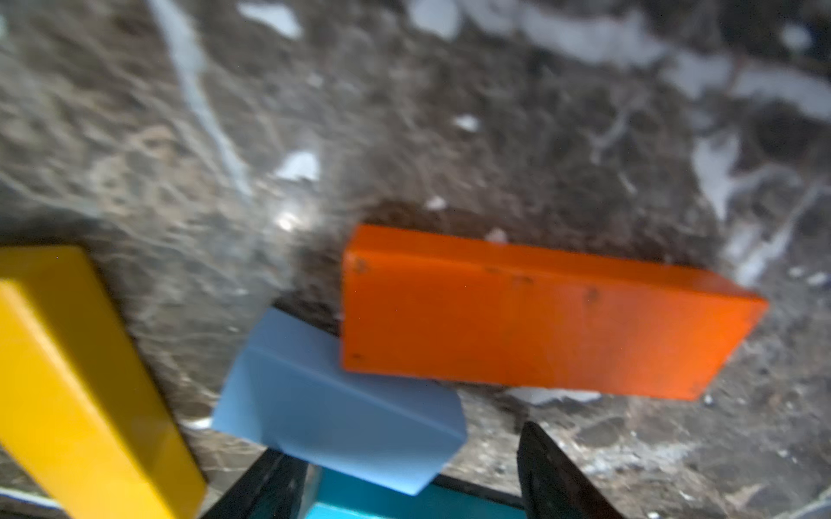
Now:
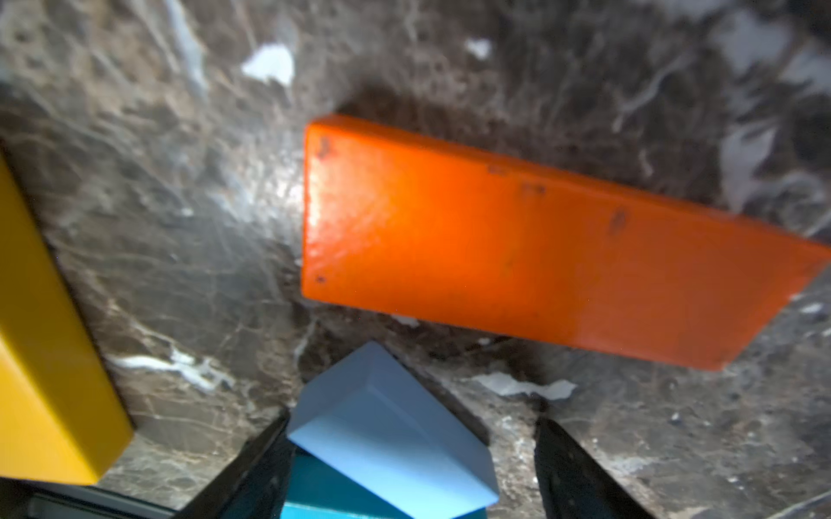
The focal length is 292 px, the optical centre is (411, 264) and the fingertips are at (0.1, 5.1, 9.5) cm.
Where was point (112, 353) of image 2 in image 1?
[185, 418]
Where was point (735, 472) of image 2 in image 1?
[784, 445]
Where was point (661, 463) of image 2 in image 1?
[705, 447]
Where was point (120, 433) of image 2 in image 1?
[195, 488]
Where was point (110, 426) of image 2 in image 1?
[187, 482]
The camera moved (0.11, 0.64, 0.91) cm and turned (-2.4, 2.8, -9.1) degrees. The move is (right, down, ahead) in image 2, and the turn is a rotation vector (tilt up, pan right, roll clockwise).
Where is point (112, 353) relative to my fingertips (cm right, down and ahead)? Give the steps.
Same point in image 1: (185, 418)
Lens distortion: small, but non-square pixels can throw off triangulation
Estimated depth ≈ 7.9 cm
Right of the camera ≈ -8.1 cm
Down from the camera ≈ 2.2 cm
From the fingertips = (right, down, depth) − fingertips = (-8.1, 2.2, 7.9) − (0.1, 5.1, 9.5) = (-8.2, -2.9, -1.6) cm
Is that point where the fingertips would close? no
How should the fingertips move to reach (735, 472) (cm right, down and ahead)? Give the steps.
Same point in image 1: (784, 445)
Lens distortion: small
Without the rotation = (784, 445) rotated by (2.4, -2.8, 9.1) degrees = (711, 470)
Parallax in x = 711 − 735 = -24 px
Pixels from centre = 711 − 411 = 300 px
Depth = (focal length × move right − pixels from centre × move ahead) ÷ parallax = (292 × 0.11 − 300 × 0.91) ÷ (-24) = (32.12 − 273) ÷ (-24) = -240.88 ÷ (-24) = 10.0 cm
Right of the camera ≈ 11.2 cm
Down from the camera ≈ 6.7 cm
From the fingertips = (right, down, depth) − fingertips = (11.2, 6.7, 10.0) − (0.1, 5.1, 9.5) = (11.1, 1.6, 0.5) cm
Is that point where the fingertips would close? no
